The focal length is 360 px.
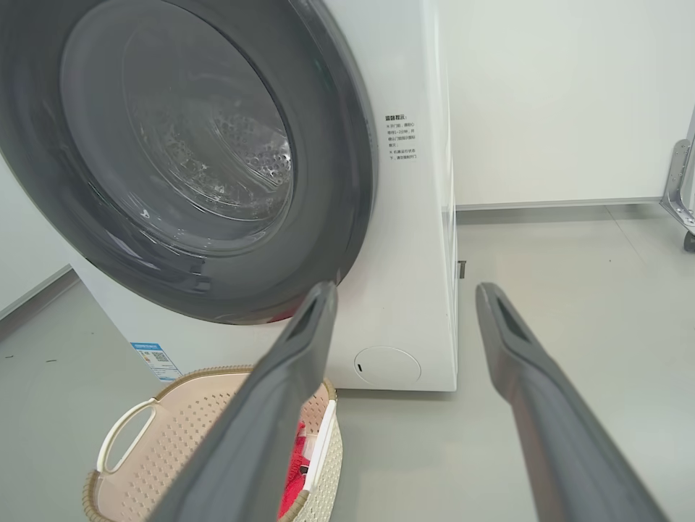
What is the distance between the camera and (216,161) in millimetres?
444

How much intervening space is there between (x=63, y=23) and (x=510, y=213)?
0.999 metres

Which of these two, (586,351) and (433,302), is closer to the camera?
(433,302)

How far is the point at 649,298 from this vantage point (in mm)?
623

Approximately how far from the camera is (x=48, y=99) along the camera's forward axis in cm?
41.1

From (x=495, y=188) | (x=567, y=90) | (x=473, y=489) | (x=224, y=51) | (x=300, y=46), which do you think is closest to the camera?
(x=300, y=46)

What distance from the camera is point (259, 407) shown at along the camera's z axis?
2.75 inches

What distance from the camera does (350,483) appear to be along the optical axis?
479mm

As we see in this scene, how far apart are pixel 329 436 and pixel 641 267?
0.754 m

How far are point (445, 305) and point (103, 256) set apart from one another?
1.445 feet

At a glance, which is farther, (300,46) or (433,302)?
(433,302)

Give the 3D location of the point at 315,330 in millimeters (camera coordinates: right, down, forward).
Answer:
(-8, 17, 87)

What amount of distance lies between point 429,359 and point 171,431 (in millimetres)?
371

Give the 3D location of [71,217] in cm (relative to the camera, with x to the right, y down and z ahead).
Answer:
(-33.8, -5.4, 47.0)

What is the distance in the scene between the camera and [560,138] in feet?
2.590

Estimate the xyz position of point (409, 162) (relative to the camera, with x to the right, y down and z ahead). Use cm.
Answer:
(6.1, -9.6, 34.2)

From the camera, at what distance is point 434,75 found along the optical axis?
31.3cm

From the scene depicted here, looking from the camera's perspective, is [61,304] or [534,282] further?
[61,304]

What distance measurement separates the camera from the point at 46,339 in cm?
94.3

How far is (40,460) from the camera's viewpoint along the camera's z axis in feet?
2.092

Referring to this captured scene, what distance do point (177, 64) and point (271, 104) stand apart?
0.110m

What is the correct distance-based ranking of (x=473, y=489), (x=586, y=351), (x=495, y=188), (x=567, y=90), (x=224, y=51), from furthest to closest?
1. (x=495, y=188)
2. (x=567, y=90)
3. (x=586, y=351)
4. (x=473, y=489)
5. (x=224, y=51)

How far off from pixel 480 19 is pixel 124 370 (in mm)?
1041
